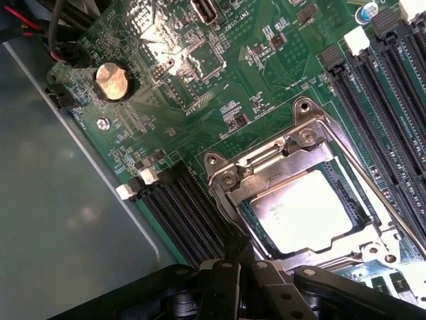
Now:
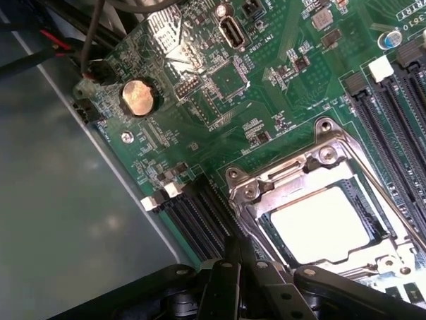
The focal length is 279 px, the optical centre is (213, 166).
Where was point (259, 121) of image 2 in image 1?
[236, 104]
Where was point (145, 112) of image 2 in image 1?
[120, 96]
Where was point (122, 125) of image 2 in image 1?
[97, 111]
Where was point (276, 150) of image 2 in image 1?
[254, 133]
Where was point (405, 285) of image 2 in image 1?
[391, 275]
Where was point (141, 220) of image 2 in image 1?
[117, 210]
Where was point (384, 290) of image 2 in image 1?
[370, 281]
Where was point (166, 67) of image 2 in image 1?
[141, 48]
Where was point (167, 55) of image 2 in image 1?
[141, 36]
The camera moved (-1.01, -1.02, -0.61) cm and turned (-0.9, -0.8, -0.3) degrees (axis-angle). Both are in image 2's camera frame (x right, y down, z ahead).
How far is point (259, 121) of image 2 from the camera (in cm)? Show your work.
In image 1: (236, 104)
Lens distortion: small
Corrected for the turn = (236, 104) rotated by (0.9, 0.8, 0.3) degrees = (240, 99)
Shift in y = 99 - 121 = -22 px
Pixels from centre = 99 - 166 = -67 px
Depth = (focal length × move down - pixels from centre × move ahead) / shift = (279 × (-1.02) - (-67) × (-0.61)) / (-22) = (-284.58 - 40.87) / (-22) = -325.45 / (-22) = 14.8 cm
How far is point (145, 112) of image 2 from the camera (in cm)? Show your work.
In image 1: (120, 96)
Lens distortion: small
Corrected for the turn = (120, 96) rotated by (0.9, 0.8, 0.3) degrees = (124, 91)
Shift in x = 124 - 145 = -21 px
Pixels from centre = 124 - 213 = -89 px
Depth = (focal length × move right - pixels from centre × move ahead) / shift = (279 × (-1.01) - (-89) × (-0.61)) / (-21) = (-281.79 - 54.29) / (-21) = -336.08 / (-21) = 16.0 cm
